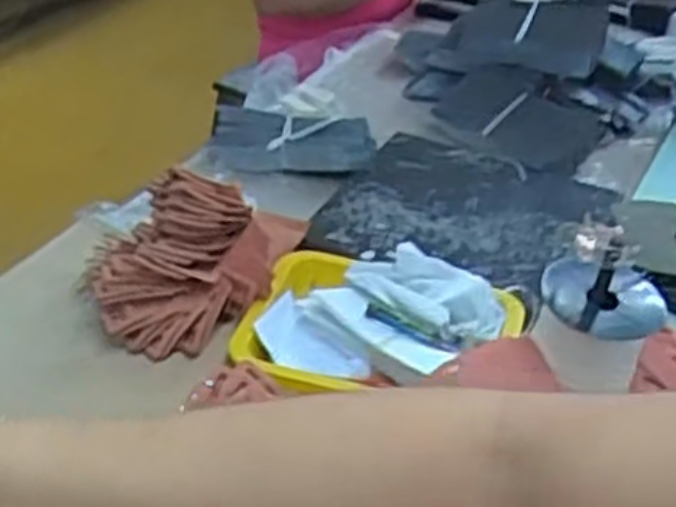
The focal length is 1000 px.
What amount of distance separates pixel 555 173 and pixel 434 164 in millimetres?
149

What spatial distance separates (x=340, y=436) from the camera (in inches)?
15.17

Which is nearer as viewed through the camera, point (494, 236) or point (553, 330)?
point (553, 330)

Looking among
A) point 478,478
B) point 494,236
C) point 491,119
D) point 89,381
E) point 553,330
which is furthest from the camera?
point 491,119

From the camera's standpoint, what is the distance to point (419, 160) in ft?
4.124

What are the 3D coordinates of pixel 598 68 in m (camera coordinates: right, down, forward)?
(0.357, -0.253, 1.383)

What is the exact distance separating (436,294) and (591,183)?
385mm

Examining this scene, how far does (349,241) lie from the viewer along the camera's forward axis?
3.642 ft

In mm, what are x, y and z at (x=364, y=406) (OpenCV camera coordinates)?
(10, 59, 387)

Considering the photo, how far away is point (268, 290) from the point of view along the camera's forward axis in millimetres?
978

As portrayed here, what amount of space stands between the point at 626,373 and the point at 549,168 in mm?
446

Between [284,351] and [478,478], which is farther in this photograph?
[284,351]

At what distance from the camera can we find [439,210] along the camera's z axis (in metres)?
1.164

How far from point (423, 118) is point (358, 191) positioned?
0.227m

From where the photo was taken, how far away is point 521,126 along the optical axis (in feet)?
4.319

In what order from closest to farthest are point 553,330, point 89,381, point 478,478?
point 478,478
point 553,330
point 89,381

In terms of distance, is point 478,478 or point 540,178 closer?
point 478,478

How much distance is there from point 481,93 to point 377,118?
0.149 metres

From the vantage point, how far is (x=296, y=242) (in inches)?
41.39

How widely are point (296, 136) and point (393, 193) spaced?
145mm

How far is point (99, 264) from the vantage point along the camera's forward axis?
999mm

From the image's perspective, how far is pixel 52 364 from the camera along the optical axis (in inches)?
36.97

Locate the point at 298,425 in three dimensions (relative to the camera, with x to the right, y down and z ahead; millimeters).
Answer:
(-15, 66, 388)
